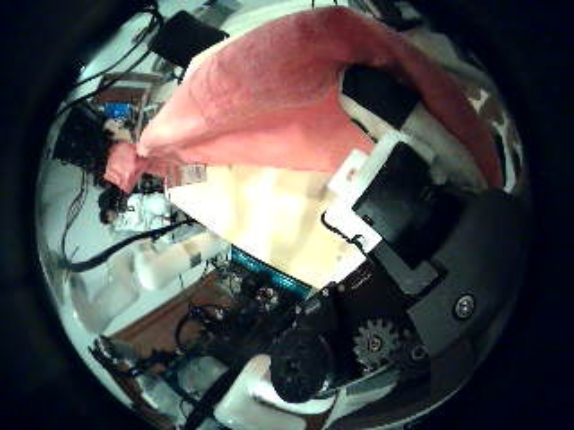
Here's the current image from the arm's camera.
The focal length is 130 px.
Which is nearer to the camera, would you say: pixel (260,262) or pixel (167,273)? pixel (167,273)
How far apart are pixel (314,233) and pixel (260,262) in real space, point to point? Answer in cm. 24.9 cm
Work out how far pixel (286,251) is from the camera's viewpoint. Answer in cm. 33.2 cm
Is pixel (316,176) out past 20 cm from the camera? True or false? true
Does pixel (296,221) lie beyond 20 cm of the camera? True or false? true
